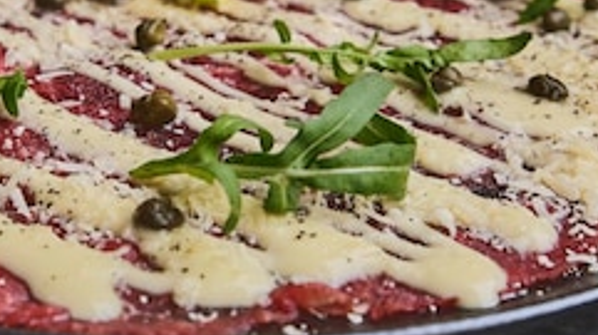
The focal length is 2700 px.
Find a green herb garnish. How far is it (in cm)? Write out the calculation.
Location: (365, 55)
Edge pixels: (157, 50), (519, 50)
Span in the image = 519 - 157 = 362 px
Actual span: about 7.7 cm
Depth = focal length * actual span / span in the image = 2700 * 7.7 / 362 = 57.4 cm
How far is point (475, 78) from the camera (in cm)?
57.7
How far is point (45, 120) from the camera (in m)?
0.561
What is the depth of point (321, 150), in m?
0.530
